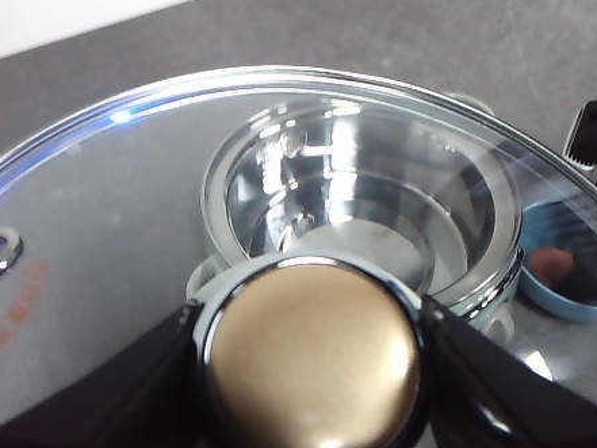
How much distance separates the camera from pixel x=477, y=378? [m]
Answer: Approximately 0.094 meters
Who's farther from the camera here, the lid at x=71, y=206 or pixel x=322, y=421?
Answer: The lid at x=71, y=206
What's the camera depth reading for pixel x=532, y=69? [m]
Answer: Approximately 0.750 meters
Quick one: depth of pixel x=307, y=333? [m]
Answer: Approximately 0.104 meters
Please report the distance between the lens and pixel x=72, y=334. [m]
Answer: Approximately 0.169 meters
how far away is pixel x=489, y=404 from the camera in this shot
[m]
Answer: Approximately 0.090 meters
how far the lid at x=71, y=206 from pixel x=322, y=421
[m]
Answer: Approximately 0.114 meters
